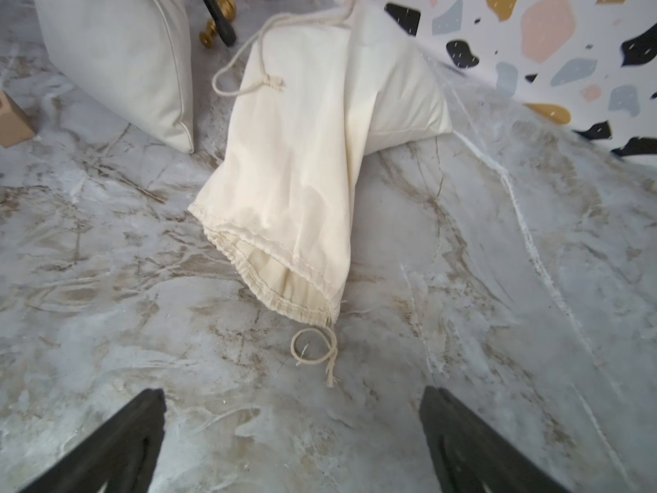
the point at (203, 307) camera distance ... 21.5 centimeters
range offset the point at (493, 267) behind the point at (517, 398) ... 4.3 centimeters
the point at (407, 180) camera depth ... 30.1 centimeters
